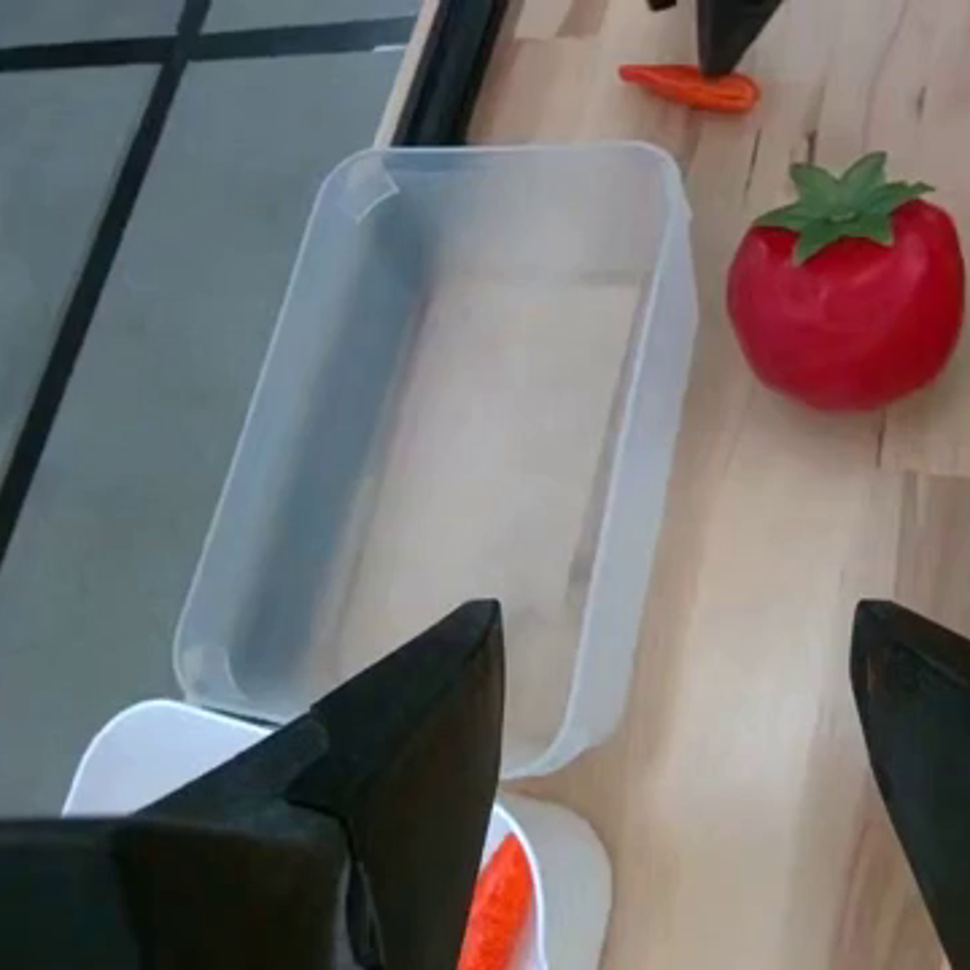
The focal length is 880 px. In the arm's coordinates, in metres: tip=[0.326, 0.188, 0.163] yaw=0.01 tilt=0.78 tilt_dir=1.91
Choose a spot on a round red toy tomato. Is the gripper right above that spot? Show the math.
Round red toy tomato: pixel (844, 273)
Going straight down, the gripper lands at: (811, 759)
Gap right in the image ≈ 0.026 m
Gap up in the image ≈ 0.118 m
Image right, in the arm's axes = (cos(yaw), sin(yaw)) = (cos(0.01), sin(0.01)) = (1.000, 0.010)
Image up, in the arm's axes = (-sin(yaw), cos(yaw)) = (-0.010, 1.000)
Move = gap right × image right + gap up × image up = 0.026 × (1.000, 0.010) + 0.118 × (-0.010, 1.000) = (0.025, 0.118) m
Goal = tip + move = (0.326, 0.188) + (0.025, 0.118) = (0.351, 0.306) m
Length of the move = √(0.025² + 0.118²) = 0.121 m
Lined up (within 0.02 m)? 0.121 ≥ 0.02, so no
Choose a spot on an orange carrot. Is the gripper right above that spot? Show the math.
Orange carrot: pixel (677, 82)
Going straight down, the gripper lands at: (811, 759)
Gap right in the image ≈ -0.026 m
Gap up in the image ≈ 0.249 m
Image right, in the arm's axes = (cos(yaw), sin(yaw)) = (cos(0.01), sin(0.01)) = (1.000, 0.010)
Image up, in the arm's axes = (-sin(yaw), cos(yaw)) = (-0.010, 1.000)
Move = gap right × image right + gap up × image up = -0.026 × (1.000, 0.010) + 0.249 × (-0.010, 1.000) = (-0.028, 0.249) m
Goal = tip + move = (0.326, 0.188) + (-0.028, 0.249) = (0.298, 0.437) m
Length of the move = √((-0.028)² + 0.249²) = 0.251 m
Lined up (within 0.02 m)? 0.251 ≥ 0.02, so no
